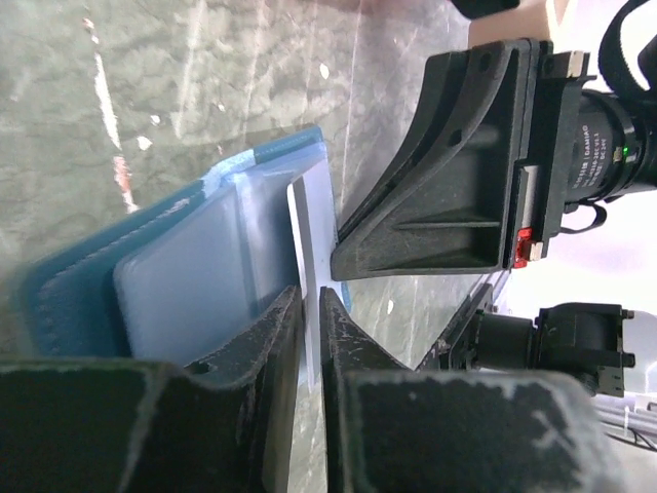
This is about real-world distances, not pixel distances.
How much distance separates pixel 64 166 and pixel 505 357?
43.1 centimetres

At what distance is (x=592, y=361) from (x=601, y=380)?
0.075 ft

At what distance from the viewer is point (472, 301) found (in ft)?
1.60

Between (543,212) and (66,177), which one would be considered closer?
(66,177)

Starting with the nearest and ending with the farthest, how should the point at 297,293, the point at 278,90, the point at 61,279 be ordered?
the point at 61,279 → the point at 297,293 → the point at 278,90

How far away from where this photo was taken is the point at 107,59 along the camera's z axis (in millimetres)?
111

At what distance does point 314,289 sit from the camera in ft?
0.51

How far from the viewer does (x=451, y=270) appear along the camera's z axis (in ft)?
0.62

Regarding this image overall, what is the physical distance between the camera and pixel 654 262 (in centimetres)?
58.9

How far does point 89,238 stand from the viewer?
11.0cm

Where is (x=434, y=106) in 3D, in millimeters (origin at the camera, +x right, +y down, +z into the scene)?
(52, -69, 194)

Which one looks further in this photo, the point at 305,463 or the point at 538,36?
the point at 305,463

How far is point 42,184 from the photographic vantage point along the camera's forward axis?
99mm

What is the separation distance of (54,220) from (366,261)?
0.12m

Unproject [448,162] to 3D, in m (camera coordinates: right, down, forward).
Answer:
(0.054, -0.039, 0.181)

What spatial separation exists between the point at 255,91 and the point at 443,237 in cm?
10.8

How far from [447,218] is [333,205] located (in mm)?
54

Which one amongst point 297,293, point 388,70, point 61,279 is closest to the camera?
point 61,279

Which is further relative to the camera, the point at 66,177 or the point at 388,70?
the point at 388,70

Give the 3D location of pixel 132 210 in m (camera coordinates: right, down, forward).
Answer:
(-0.058, -0.012, 0.120)

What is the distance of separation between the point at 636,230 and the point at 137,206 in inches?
27.48

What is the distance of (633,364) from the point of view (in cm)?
34.1

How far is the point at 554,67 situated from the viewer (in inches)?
6.22
